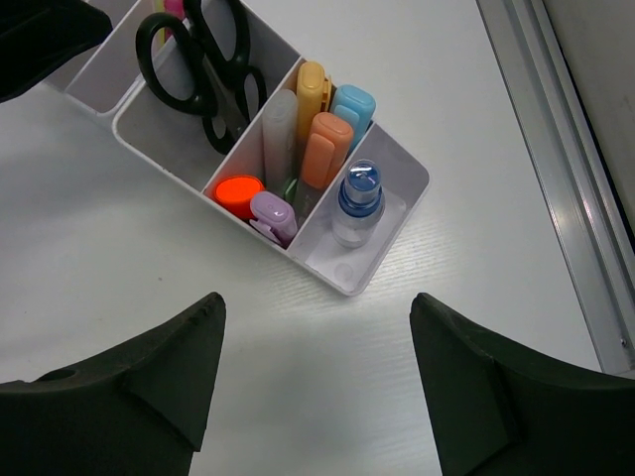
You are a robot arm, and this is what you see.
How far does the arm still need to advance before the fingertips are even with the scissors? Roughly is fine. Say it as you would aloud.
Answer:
Twelve centimetres.
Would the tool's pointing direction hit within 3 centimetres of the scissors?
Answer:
No.
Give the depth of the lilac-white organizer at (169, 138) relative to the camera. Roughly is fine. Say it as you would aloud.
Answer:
Twenty-two centimetres.
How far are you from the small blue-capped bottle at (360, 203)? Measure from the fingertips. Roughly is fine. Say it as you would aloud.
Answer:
Seven centimetres.
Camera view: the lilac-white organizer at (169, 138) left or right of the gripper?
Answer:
Left.
